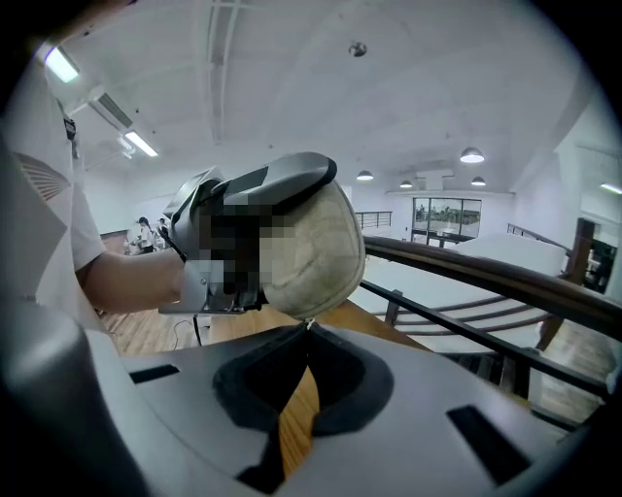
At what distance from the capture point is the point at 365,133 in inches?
122.84

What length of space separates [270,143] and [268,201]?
4.482 metres

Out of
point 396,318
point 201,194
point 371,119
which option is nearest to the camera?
point 201,194

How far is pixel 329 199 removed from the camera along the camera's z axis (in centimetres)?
10.4

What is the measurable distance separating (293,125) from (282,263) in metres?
4.134

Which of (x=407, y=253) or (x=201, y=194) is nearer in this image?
(x=201, y=194)

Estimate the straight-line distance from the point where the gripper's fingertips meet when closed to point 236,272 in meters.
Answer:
0.073

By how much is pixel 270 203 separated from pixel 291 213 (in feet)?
0.057

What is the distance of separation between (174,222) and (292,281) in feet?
0.452

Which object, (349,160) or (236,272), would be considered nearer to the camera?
(236,272)

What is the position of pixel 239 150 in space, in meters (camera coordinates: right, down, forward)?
(-1.864, -2.687, 3.252)

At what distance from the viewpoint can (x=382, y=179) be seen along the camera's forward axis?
5.194 metres

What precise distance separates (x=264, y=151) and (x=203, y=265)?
4.461 metres

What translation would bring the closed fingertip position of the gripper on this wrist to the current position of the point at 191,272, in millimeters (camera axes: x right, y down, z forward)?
(-105, -33, 11)

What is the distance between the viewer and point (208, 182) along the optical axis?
0.123 metres

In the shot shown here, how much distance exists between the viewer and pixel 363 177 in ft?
13.033

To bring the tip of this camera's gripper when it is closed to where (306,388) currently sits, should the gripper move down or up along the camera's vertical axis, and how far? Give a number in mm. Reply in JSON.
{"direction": "down", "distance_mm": 295}

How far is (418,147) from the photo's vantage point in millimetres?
3208

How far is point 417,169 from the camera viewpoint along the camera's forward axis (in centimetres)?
438.3

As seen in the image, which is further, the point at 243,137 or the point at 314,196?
the point at 243,137

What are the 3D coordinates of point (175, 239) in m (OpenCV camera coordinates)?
(-0.134, -0.012, 0.117)

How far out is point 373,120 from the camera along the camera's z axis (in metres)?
2.607

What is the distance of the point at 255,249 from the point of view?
0.410 feet

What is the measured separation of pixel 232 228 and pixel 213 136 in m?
4.416

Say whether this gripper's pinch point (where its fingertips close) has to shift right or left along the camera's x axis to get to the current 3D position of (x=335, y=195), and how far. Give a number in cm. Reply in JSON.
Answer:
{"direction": "right", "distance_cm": 2.7}

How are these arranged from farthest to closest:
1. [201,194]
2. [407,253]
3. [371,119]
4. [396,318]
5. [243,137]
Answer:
[243,137], [371,119], [396,318], [407,253], [201,194]

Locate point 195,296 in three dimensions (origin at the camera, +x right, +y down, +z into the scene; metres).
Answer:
(-0.105, 0.041, 0.113)
